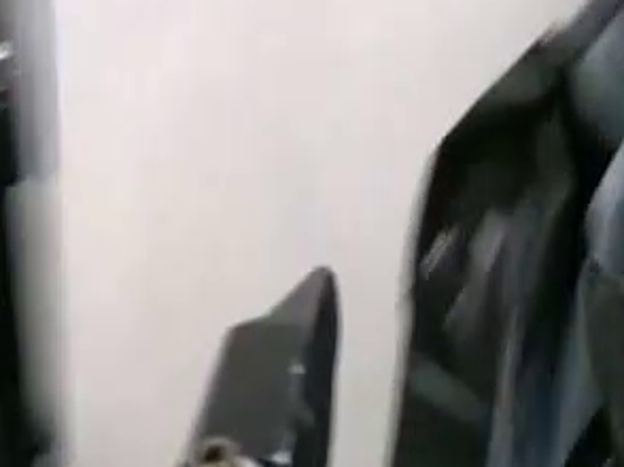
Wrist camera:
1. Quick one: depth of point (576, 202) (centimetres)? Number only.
37.4
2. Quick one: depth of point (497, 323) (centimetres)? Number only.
38.8
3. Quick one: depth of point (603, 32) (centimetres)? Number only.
36.7
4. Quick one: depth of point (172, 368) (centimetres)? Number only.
69.9
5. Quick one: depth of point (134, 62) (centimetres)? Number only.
72.4
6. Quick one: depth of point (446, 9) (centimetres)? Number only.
48.3
